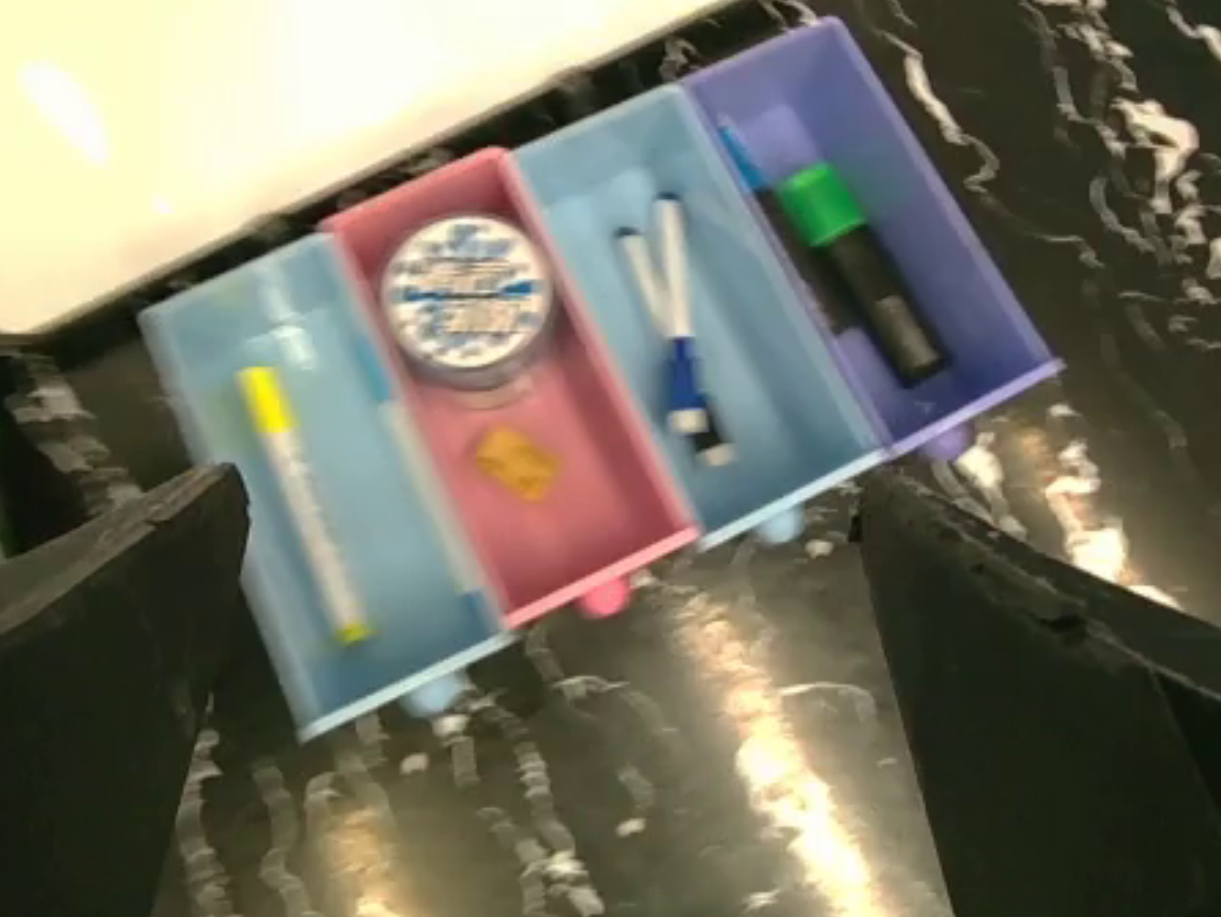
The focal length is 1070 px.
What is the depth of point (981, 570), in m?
0.11
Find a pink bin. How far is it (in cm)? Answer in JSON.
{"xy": [579, 510], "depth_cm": 44.7}
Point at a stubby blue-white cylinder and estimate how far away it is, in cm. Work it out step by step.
Location: (464, 296)
Edge pixels: (398, 343), (534, 252)
Apparent size = sqrt((534 - 398)^2 + (343 - 252)^2) = 164 px
True size ≈ 6.1 cm
Depth = focal length * true size / apparent size = 1070 * 6.1 / 164 = 39.8 cm
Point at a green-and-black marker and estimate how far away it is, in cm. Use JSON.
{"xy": [860, 269], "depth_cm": 46.3}
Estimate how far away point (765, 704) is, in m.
0.44
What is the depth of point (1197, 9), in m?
0.52
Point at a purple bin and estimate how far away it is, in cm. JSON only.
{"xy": [921, 223], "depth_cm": 43.7}
